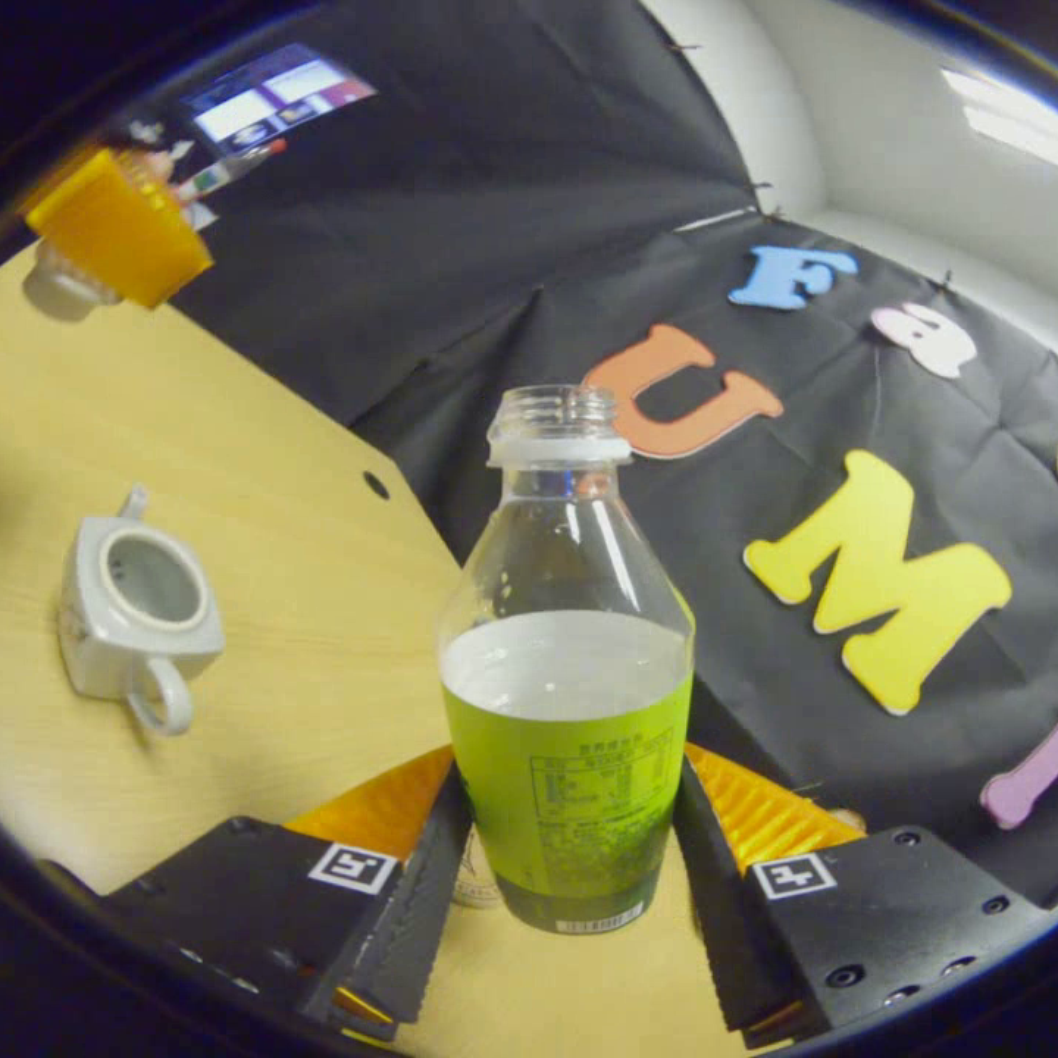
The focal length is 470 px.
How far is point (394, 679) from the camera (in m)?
0.348
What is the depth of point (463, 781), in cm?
10.8
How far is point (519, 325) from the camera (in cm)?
105.6
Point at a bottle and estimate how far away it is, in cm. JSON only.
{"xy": [569, 626], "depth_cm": 9.1}
